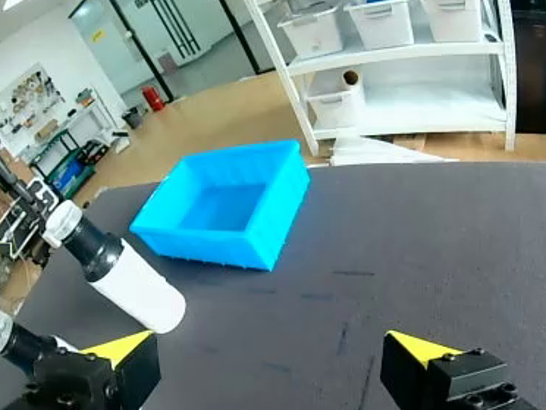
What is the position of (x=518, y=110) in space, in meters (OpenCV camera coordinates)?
(1.235, -0.512, 1.161)

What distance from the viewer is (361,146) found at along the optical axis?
155.9 cm

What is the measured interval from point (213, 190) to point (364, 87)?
5.543 feet

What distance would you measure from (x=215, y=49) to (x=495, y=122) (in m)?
3.285

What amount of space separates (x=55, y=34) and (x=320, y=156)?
4671 mm

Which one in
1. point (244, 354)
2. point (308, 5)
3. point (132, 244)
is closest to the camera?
point (244, 354)

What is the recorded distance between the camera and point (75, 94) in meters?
3.906

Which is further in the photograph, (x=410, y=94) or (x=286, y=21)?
(x=410, y=94)

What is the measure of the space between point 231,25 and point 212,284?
3597 mm

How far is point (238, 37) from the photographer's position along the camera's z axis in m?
3.287

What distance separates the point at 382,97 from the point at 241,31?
226.9cm

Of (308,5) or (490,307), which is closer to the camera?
(490,307)

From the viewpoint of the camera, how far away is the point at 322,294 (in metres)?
0.315

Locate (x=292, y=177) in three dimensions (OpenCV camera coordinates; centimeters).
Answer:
(2.5, -3.6, 40.2)

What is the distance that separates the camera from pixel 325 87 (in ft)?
5.520

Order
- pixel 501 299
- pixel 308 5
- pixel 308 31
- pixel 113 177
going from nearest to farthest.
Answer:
pixel 501 299
pixel 308 31
pixel 308 5
pixel 113 177

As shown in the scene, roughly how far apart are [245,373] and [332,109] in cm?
151.5

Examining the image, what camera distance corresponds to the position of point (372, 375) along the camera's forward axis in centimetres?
23.3

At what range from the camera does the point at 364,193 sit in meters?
0.395

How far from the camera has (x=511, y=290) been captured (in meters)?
0.226

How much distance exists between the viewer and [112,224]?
2.115 ft

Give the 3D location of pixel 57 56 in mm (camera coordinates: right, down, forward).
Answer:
(-3300, -2353, 3528)
